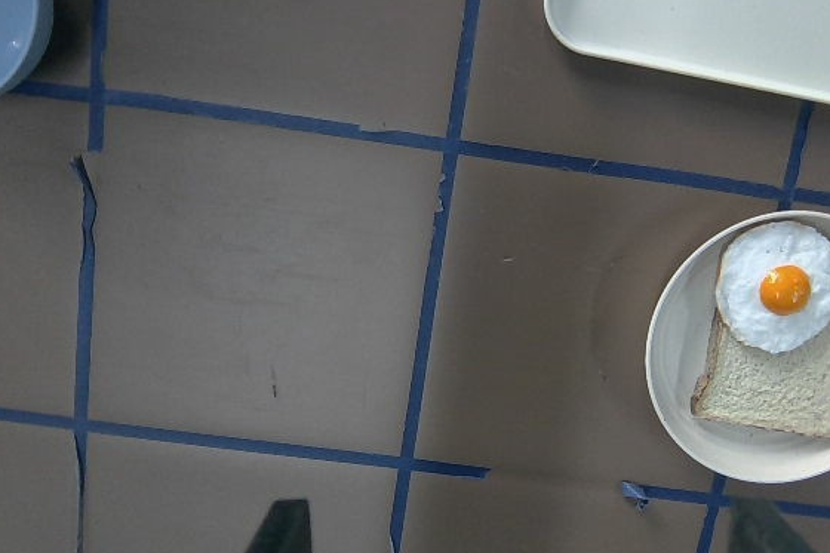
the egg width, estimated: 9.0 cm
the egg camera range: 46.5 cm
